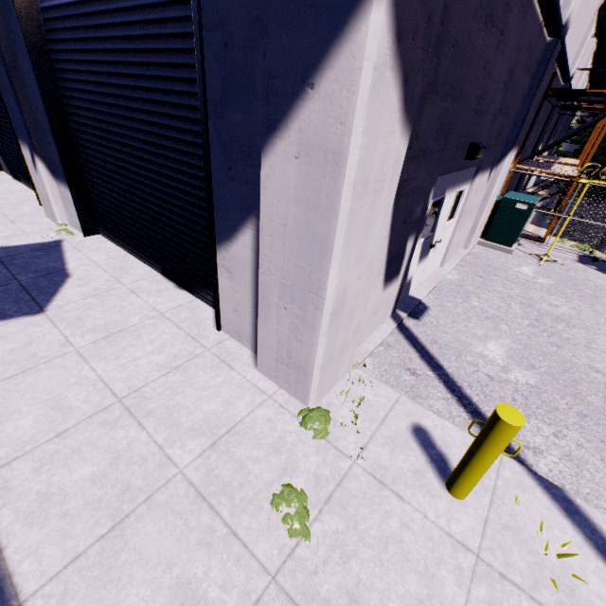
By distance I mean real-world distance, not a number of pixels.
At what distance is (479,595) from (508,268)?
8.23 m

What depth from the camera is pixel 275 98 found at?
243 cm

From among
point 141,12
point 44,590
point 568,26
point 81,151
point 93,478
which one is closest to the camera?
point 44,590

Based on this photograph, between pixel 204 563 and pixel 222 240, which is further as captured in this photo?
pixel 222 240

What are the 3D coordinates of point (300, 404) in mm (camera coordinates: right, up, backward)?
(-30, -1271, -3783)

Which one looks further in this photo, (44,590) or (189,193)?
(189,193)

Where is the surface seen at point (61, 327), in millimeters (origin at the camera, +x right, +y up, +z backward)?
(-3630, -362, -4547)

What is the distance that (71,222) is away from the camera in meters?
7.62

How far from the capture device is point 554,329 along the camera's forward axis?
6.07 metres

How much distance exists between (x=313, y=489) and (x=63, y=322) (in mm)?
4397

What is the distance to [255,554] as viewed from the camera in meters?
2.49

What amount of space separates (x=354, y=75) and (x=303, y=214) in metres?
1.05

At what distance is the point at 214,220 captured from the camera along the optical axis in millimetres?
3873

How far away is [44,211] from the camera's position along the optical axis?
26.2 feet

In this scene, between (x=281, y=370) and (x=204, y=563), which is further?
(x=281, y=370)

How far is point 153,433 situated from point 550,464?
4.59 metres

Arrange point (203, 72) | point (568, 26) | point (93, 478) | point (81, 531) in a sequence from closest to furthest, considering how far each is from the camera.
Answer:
point (81, 531) < point (93, 478) < point (203, 72) < point (568, 26)

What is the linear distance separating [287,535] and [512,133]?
9.70 meters

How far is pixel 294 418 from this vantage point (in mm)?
3615

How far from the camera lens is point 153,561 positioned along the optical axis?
240cm

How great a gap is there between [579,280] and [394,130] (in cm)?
898

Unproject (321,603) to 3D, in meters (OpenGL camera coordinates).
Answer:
(0.14, -2.27, -2.28)

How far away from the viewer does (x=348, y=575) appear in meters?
2.44
